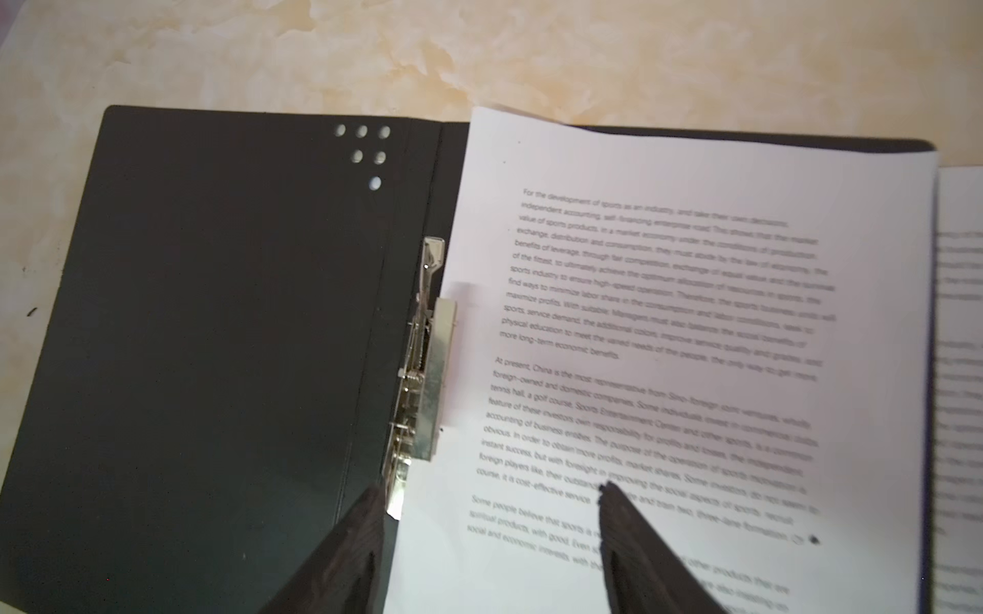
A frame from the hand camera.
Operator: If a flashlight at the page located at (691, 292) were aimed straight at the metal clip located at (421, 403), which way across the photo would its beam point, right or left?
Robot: Left
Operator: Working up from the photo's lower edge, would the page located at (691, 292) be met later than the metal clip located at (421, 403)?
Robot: Yes
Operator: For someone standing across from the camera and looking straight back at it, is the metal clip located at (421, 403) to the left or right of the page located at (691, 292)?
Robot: Right
